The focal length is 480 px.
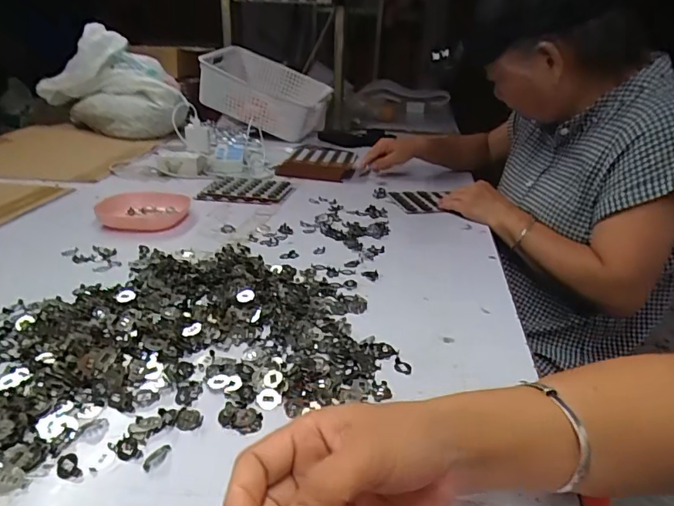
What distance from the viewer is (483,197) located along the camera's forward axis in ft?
2.827

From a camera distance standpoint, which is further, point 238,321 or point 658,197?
point 658,197

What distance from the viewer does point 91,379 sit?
1.372ft

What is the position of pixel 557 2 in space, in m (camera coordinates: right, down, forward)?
(0.380, -0.432, 0.832)

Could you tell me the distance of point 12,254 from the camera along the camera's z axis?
0.658 meters

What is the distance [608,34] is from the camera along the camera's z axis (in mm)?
764

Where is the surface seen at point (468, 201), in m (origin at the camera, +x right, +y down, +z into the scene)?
(0.237, -0.093, 0.870)

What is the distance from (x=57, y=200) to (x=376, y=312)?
2.199 feet

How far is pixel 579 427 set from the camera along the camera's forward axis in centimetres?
30.7

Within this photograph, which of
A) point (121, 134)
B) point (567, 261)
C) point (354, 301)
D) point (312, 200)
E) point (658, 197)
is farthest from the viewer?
point (121, 134)

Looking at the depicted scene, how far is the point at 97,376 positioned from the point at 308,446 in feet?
0.829

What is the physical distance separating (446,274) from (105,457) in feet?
1.498

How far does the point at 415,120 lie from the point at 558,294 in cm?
176.5

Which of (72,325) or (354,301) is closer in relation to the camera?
(72,325)

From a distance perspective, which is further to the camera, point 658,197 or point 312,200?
point 312,200

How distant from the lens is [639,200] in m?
0.657

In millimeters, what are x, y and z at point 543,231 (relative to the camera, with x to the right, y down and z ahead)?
(330, -35, 770)

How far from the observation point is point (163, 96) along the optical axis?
1.381m

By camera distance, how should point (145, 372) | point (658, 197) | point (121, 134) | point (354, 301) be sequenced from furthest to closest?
point (121, 134), point (658, 197), point (354, 301), point (145, 372)

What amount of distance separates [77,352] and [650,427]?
0.455 meters

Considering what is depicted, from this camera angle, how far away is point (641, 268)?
0.663 meters

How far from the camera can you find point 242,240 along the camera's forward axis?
0.738 meters

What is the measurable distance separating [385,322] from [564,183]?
44.7 centimetres
